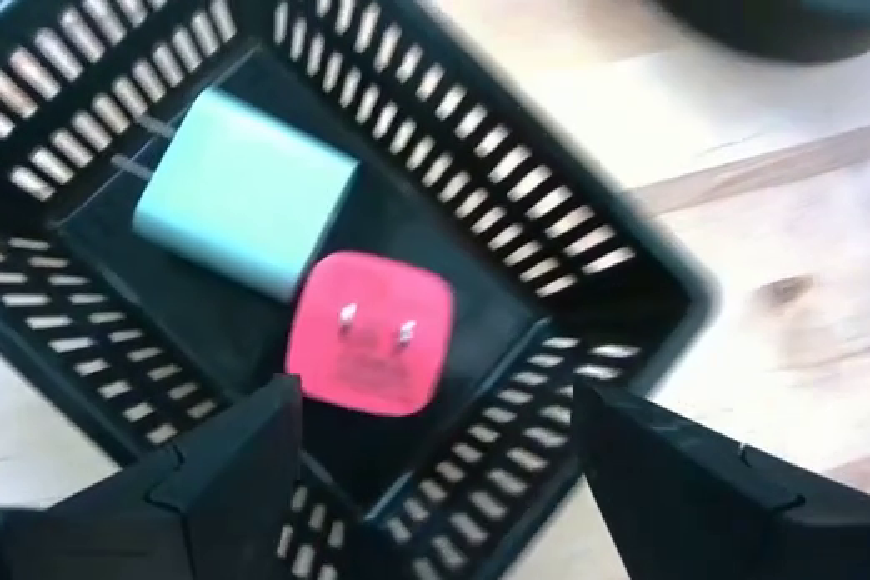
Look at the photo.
**Starting a slow downward pan at the top of the picture, which would a viewer see before the other: the pale teal block at [245, 190] or the pink block at [372, 334]?**
the pale teal block

**Suppose the small black slotted basket at [654, 285] gets bumped leftward in the photo. Does that move it toward the centre?**
yes

**If fog creeps into the image from the bottom edge, which of the pale teal block at [245, 190] or the pink block at [372, 334] is swallowed first?**
the pink block

**Was the camera aimed too far right to have the pale teal block at [245, 190] centred?**
yes

